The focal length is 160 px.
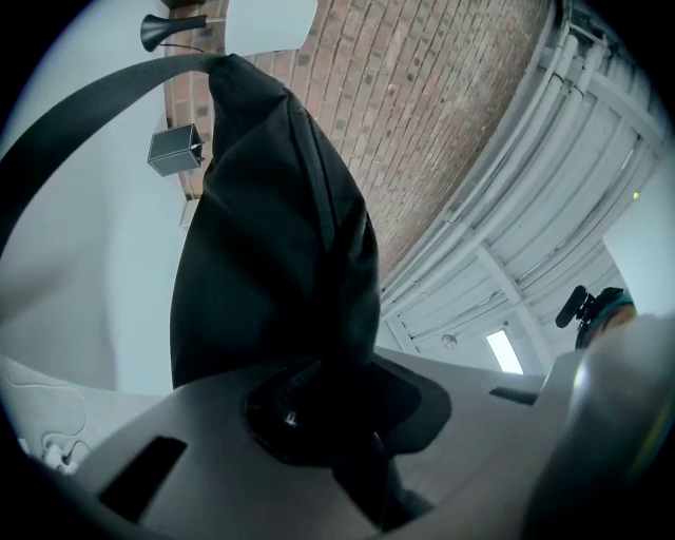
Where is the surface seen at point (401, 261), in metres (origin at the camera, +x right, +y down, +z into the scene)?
(0.814, -0.107, 1.978)

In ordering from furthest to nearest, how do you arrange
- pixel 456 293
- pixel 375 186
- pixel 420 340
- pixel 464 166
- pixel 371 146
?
pixel 420 340 → pixel 456 293 → pixel 464 166 → pixel 375 186 → pixel 371 146

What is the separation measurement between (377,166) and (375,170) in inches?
0.95

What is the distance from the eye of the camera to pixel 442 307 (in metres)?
1.935

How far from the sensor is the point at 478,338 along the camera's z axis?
1478 mm

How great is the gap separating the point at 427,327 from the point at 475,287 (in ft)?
3.365

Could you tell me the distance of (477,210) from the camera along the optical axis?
102.1 centimetres

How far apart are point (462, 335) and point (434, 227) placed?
146.7 centimetres

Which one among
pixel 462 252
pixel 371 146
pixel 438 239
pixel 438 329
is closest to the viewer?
pixel 371 146

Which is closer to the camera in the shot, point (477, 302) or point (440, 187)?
point (440, 187)

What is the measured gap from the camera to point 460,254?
4.080 feet

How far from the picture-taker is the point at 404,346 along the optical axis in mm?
2519

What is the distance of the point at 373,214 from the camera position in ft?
3.323

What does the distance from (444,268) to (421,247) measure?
34.7cm

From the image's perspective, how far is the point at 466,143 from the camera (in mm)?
740

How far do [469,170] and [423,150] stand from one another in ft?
2.347

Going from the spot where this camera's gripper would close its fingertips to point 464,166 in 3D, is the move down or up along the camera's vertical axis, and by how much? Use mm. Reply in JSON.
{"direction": "up", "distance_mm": 867}

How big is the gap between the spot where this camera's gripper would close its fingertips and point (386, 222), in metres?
1.164

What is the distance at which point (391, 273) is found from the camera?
2.178m

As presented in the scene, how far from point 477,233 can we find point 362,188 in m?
1.073

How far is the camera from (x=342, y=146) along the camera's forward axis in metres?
0.565

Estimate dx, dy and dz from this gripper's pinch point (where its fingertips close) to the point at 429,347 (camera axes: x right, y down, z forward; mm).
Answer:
(1466, 1211, 2105)

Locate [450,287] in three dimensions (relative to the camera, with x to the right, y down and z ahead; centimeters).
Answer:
(142.7, 23.0, 177.3)

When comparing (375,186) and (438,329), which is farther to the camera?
(438,329)

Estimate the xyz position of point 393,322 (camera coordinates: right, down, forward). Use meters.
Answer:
(1.017, 0.970, 2.750)

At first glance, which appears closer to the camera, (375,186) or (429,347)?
(375,186)
